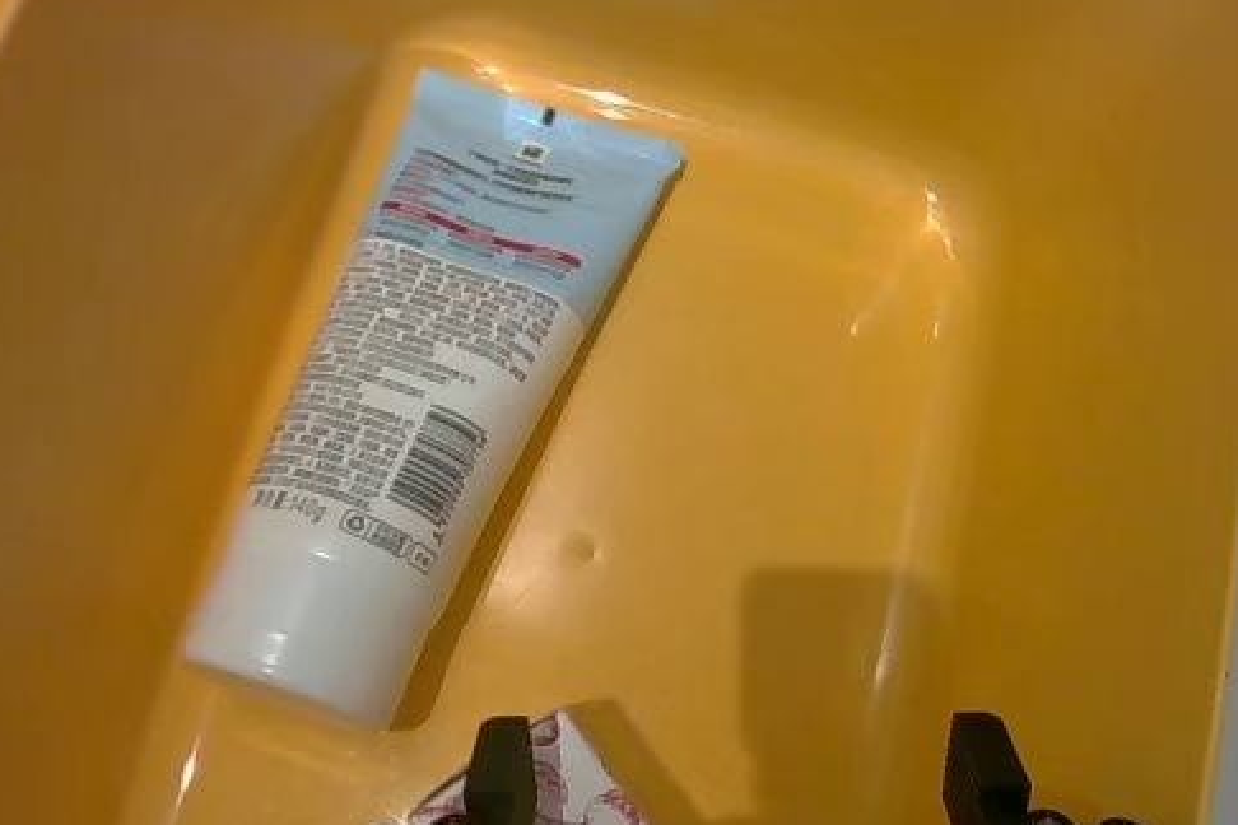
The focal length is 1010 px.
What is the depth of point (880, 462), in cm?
28.0
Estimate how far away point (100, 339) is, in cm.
19.2
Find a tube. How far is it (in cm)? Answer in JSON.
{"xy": [513, 204], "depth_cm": 25.9}
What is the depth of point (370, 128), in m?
0.272
